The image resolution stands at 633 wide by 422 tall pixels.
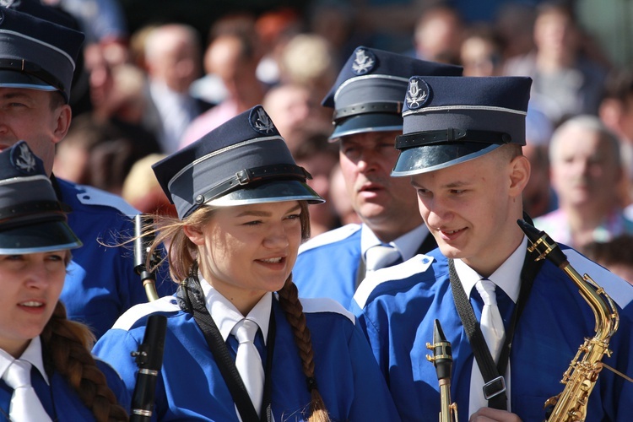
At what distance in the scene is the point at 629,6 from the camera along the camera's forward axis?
1002 inches

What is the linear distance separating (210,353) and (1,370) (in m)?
1.21

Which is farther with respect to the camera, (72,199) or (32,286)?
(72,199)

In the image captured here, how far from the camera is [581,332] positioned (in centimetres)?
846

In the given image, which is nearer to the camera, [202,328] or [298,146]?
[202,328]

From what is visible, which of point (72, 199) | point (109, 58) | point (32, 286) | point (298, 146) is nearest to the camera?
point (32, 286)

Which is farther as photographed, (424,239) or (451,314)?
(424,239)

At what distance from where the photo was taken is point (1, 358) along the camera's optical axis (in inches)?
280

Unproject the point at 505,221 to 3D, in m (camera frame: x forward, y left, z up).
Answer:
(8.66, -0.78, -0.04)

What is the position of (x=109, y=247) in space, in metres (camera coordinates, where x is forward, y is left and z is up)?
(9.86, 0.98, -0.17)

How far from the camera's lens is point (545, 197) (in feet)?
58.7

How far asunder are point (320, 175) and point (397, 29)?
10660 mm

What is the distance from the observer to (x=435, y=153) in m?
8.37

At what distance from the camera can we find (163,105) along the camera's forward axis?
866 inches

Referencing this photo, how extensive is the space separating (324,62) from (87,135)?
420 cm

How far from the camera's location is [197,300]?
8.31 m

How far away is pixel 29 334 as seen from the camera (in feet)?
23.4

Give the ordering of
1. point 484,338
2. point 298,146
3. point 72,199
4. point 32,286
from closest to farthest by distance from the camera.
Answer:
1. point 32,286
2. point 484,338
3. point 72,199
4. point 298,146

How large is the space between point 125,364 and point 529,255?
1944 mm

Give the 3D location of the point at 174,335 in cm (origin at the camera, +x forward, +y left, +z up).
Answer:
(807, 55, -48)

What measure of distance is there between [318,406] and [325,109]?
38.6ft

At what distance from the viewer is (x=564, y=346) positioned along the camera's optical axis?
8.42m

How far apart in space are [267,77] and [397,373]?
1526 centimetres
